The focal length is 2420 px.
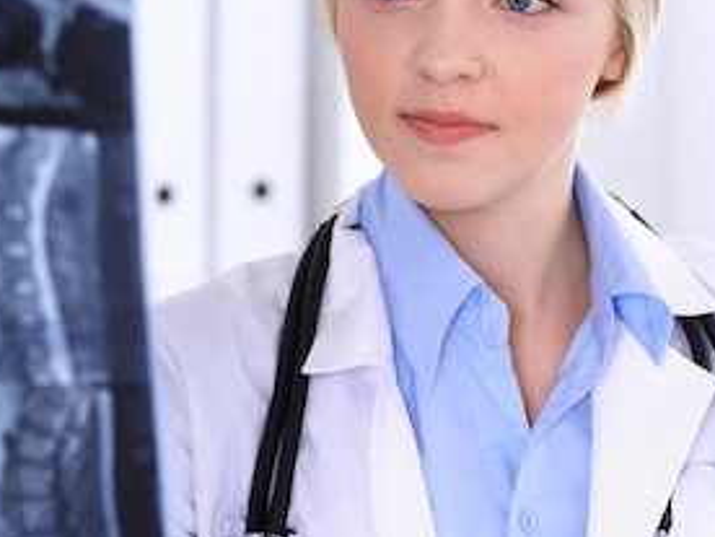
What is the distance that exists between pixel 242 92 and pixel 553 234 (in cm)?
98

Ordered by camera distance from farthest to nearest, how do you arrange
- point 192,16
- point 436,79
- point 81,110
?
1. point 192,16
2. point 436,79
3. point 81,110

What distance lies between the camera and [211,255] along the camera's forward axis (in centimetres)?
254

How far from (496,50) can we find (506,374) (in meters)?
0.22

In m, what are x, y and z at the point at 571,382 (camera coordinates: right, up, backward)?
(0.13, -0.07, -1.50)

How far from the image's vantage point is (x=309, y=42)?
2.60m

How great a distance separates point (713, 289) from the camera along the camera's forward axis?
1615 mm

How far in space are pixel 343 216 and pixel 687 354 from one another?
241 millimetres

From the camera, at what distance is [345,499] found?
1435 mm

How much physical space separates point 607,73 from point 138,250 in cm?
75

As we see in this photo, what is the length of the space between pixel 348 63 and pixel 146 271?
1.91 feet

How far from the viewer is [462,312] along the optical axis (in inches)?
59.4

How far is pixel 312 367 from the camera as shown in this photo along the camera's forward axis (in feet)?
4.77

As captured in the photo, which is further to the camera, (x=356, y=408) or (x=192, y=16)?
(x=192, y=16)

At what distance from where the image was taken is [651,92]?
2.91 m

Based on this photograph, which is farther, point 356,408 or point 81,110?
point 356,408

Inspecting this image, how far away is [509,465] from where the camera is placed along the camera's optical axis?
1475mm

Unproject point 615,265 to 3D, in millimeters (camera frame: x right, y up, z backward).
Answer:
(166, 2, -1549)

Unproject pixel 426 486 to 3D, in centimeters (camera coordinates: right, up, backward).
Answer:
(4, -13, -144)

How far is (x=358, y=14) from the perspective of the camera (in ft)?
4.63

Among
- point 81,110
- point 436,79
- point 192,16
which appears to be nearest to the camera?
point 81,110

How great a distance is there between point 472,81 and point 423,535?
267 millimetres

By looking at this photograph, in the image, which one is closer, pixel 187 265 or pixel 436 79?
pixel 436 79
